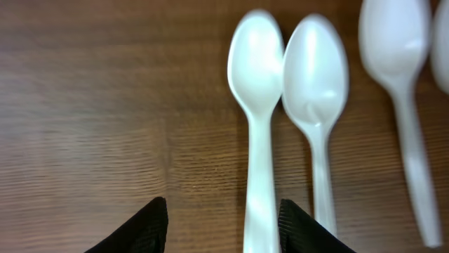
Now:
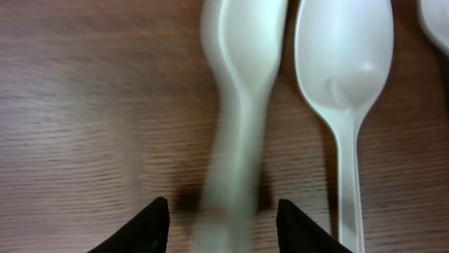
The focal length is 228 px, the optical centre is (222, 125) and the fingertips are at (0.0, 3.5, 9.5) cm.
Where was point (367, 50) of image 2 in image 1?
[330, 84]
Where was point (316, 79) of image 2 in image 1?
[298, 103]
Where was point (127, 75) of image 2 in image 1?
[164, 97]
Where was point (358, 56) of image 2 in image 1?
[325, 88]
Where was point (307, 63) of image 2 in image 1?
[291, 92]
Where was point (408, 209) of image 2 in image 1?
[367, 199]
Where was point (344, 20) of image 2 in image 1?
[314, 64]
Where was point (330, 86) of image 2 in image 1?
[307, 107]
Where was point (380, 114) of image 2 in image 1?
[344, 128]
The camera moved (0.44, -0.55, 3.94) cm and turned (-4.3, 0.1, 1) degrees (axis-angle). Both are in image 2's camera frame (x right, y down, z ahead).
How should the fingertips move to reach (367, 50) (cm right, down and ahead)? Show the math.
In image 1: (330, 84)
Lens distortion: small
Corrected for the turn = (330, 84) rotated by (4.3, -0.1, -1) degrees = (330, 64)
Shift in x = 330 - 367 = -37 px
Pixels from centre = 330 - 222 = 108 px
Depth = (focal length * move right - pixels from centre * move ahead) / shift = (228 * 0.44 - 108 * 3.94) / (-37) = (100.32 - 425.52) / (-37) = -325.2 / (-37) = 8.8 cm
Right of the camera = (x - centre x) * depth / focal length = (367 - 222) * 8.8 / 228 = 5.6 cm
Down from the camera = (y - centre y) * depth / focal length = (50 - 125) * 8.8 / 228 = -2.9 cm
Offset = (right, down, depth) - fingertips = (5.6, -2.9, 8.8) - (0.0, 3.5, 9.5) = (5.6, -6.4, -0.7) cm
Between the fingers? no
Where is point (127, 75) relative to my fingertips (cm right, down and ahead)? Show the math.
In image 1: (164, 97)
Lens distortion: small
Corrected for the turn = (164, 97) rotated by (4.3, -0.1, -1) degrees = (162, 80)
Shift in x = 162 - 127 = 35 px
Pixels from centre = 162 - 222 = -60 px
Depth = (focal length * move right - pixels from centre * move ahead) / shift = (228 * 0.44 - (-60) * 3.94) / 35 = (100.32 - (-236.4)) / 35 = 336.72 / 35 = 9.6 cm
Right of the camera = (x - centre x) * depth / focal length = (127 - 222) * 9.6 / 228 = -4.0 cm
Down from the camera = (y - centre y) * depth / focal length = (75 - 125) * 9.6 / 228 = -2.1 cm
Offset = (right, down, depth) - fingertips = (-4.0, -2.1, 9.6) - (0.0, 3.5, 9.5) = (-4.0, -5.6, 0.1) cm
Between the fingers? no
